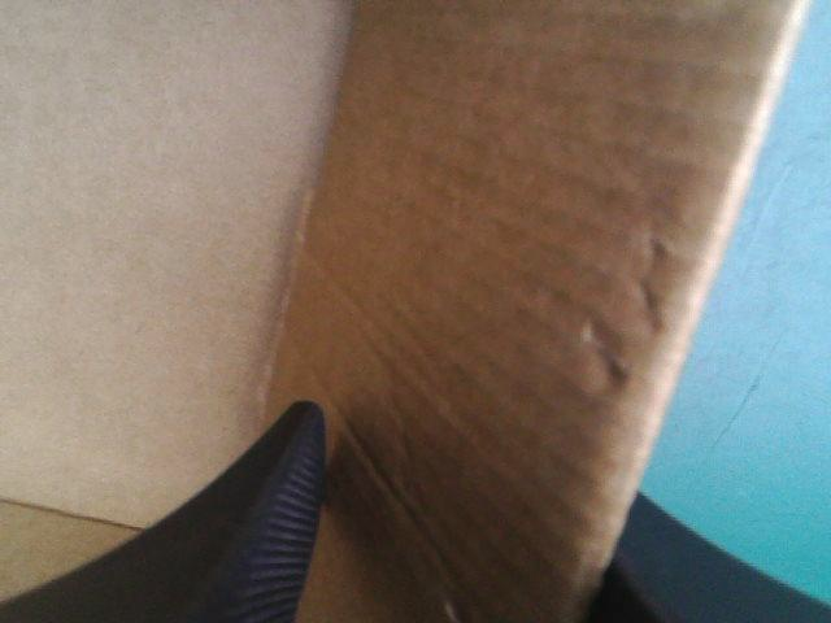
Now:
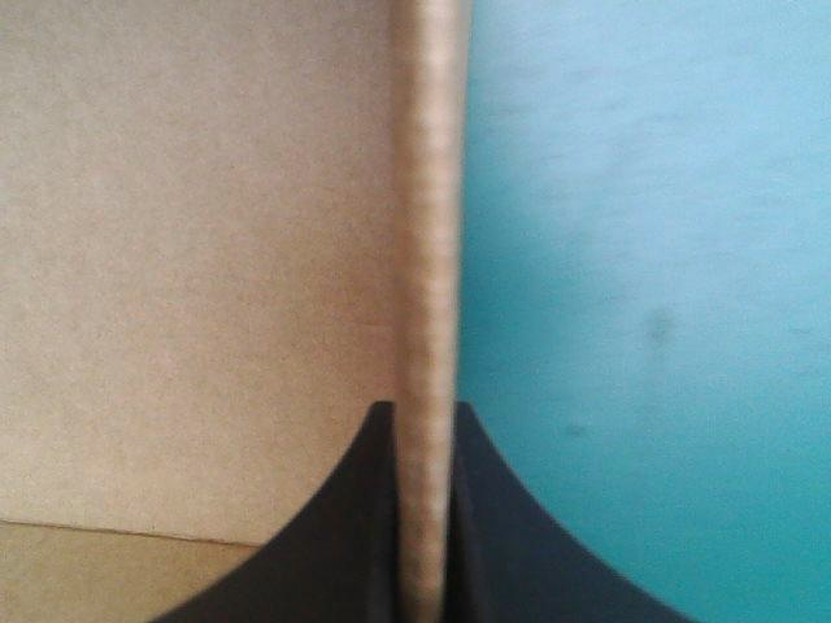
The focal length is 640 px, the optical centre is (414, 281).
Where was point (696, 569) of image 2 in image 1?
out of view
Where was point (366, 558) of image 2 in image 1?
on the gripper
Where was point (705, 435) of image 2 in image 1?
out of view
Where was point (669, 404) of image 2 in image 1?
out of view
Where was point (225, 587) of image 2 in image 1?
on the gripper
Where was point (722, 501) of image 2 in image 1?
out of view
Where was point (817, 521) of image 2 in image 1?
out of view
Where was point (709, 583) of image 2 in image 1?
out of view
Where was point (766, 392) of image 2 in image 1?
out of view
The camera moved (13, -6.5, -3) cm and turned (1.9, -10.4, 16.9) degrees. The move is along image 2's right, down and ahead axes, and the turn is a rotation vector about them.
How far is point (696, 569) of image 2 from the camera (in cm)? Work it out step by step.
Match in image 1: out of view, so can't triangulate
Depth ≈ 20.5 cm
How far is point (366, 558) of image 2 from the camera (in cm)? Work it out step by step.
Match in image 1: it moves with the camera, so can't triangulate
Depth ≈ 7.1 cm
